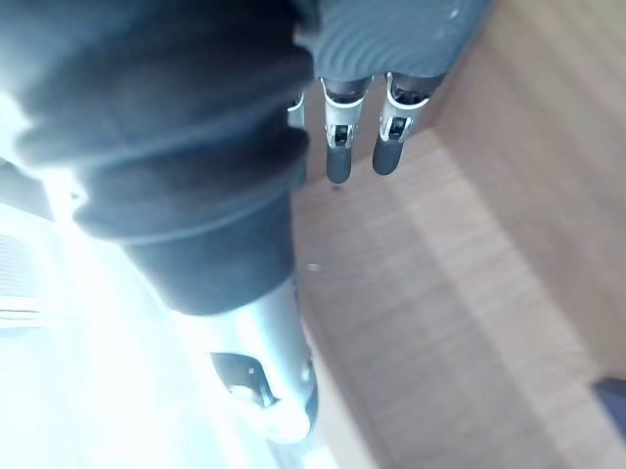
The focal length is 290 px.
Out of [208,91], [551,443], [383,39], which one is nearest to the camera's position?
[208,91]

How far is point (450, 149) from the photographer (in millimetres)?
428

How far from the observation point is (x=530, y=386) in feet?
1.157

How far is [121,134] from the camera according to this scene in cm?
4.0

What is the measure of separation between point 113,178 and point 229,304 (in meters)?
0.031

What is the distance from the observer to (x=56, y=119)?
0.129 ft

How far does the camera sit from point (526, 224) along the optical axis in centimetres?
37.0

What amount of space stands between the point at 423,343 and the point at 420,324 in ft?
0.075

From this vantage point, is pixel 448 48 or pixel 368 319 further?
pixel 368 319

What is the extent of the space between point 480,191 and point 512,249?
88 mm

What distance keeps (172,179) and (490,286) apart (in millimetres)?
442

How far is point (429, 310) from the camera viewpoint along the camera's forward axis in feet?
1.267

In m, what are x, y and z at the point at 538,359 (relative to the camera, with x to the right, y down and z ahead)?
(0.287, 0.141, 0.362)

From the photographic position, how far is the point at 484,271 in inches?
15.66

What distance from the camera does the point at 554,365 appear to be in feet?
1.176

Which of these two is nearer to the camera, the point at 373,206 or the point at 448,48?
the point at 448,48

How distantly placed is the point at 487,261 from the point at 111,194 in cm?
45.2

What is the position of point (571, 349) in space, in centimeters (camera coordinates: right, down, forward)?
(33.0, 13.0, 36.3)

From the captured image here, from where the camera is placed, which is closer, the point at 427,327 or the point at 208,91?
the point at 208,91

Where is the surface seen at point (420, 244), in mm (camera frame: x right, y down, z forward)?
(160, 0, 411)

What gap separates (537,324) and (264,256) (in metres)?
0.447

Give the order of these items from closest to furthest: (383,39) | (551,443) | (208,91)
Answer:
(208,91)
(383,39)
(551,443)

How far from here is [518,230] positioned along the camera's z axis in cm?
38.3
